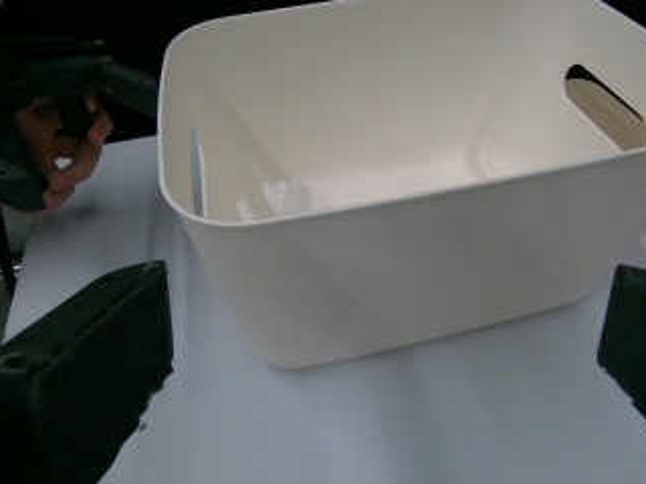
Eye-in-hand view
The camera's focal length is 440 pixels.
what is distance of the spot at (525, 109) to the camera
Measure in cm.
34.9 cm.
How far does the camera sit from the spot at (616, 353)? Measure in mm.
79 mm.
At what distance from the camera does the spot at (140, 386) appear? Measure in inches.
3.0 in.
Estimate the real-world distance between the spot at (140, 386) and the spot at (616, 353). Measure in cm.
8.6 cm.
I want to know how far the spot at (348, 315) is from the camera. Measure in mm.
229 mm.
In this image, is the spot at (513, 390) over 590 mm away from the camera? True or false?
False.
